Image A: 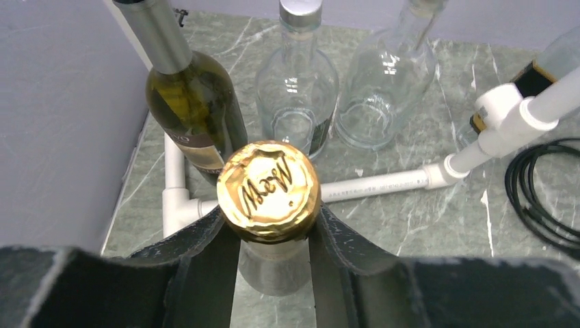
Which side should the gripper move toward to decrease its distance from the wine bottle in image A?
left
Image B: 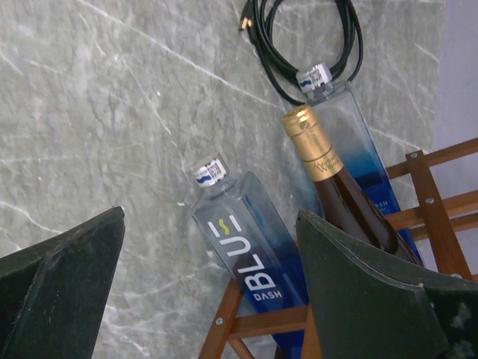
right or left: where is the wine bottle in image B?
right
